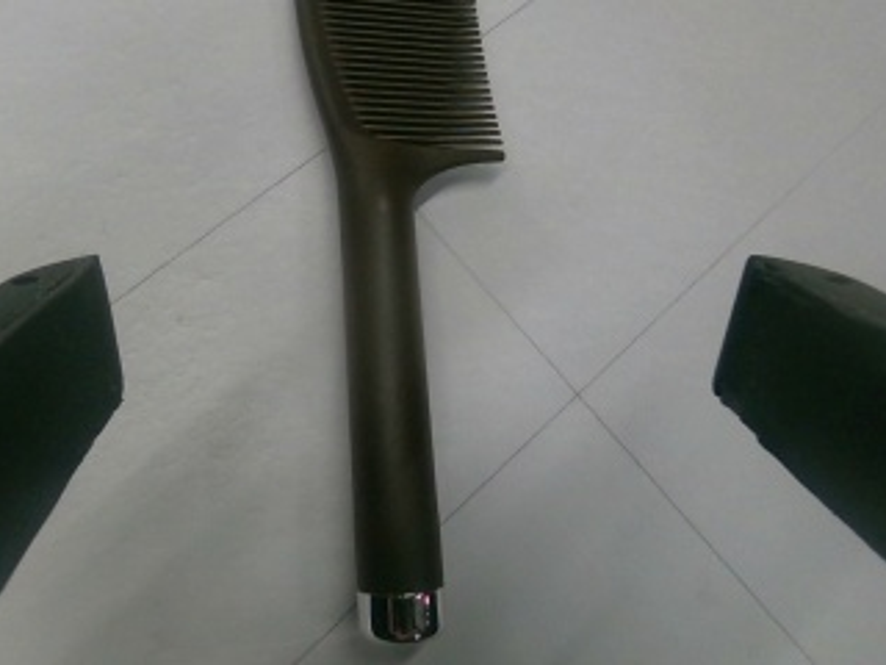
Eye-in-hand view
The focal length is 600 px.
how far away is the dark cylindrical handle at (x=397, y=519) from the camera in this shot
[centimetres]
About 13.3 centimetres.

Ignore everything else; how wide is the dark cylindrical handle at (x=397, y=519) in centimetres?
Around 1.8 centimetres across.

